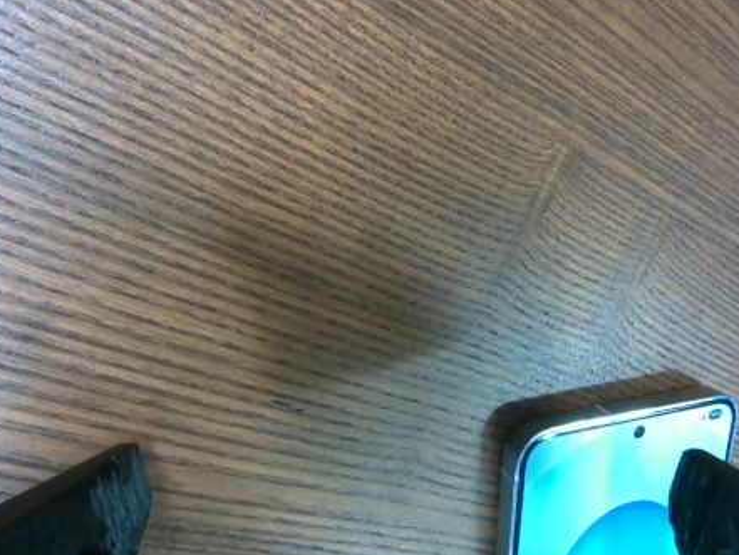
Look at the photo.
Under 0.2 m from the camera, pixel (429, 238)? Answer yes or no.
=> Yes
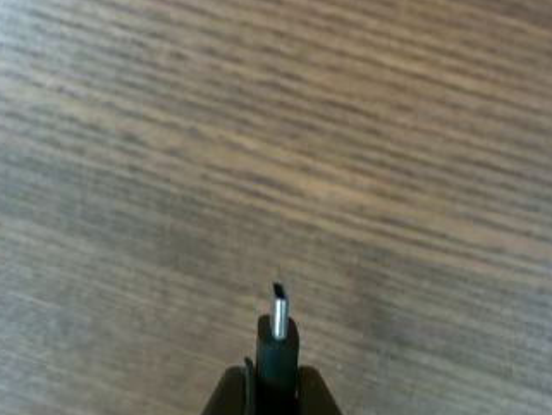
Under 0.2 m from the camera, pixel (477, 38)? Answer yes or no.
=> Yes
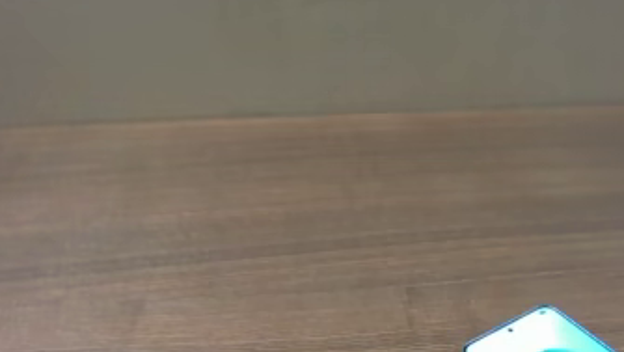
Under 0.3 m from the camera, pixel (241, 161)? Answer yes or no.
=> No
